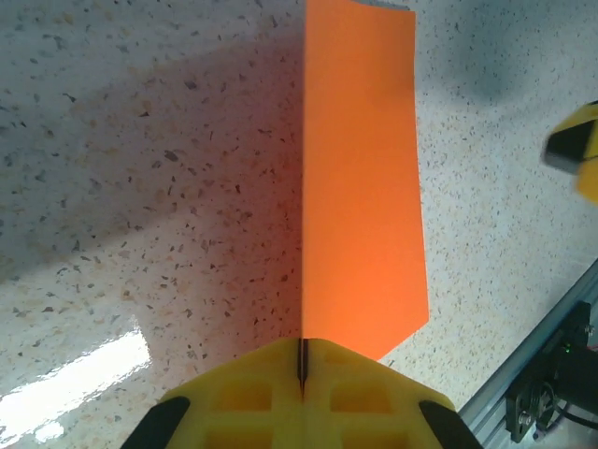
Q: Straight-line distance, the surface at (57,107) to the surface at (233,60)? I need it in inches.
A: 2.5 inches
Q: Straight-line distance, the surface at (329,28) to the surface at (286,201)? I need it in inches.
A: 3.1 inches
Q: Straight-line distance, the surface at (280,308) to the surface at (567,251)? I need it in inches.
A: 15.0 inches
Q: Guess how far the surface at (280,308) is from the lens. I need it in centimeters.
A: 17.1 centimeters
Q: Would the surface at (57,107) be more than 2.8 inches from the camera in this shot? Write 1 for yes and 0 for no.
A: 1
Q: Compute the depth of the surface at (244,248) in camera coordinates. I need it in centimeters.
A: 15.4 centimeters
